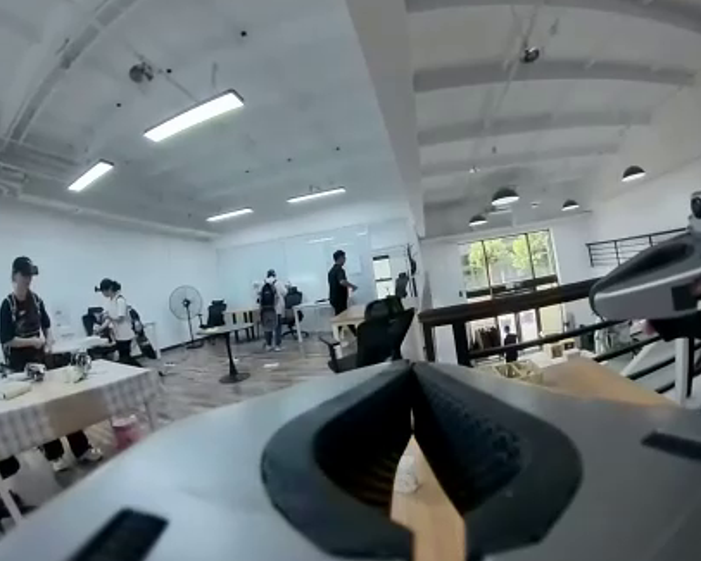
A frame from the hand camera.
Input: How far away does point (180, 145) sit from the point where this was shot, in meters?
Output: 4.00 m
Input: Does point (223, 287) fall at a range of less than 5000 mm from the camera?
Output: No
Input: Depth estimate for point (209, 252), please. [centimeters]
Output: 708 cm
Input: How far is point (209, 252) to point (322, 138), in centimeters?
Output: 463 cm
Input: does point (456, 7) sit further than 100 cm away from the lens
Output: Yes
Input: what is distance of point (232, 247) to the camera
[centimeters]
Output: 693 cm
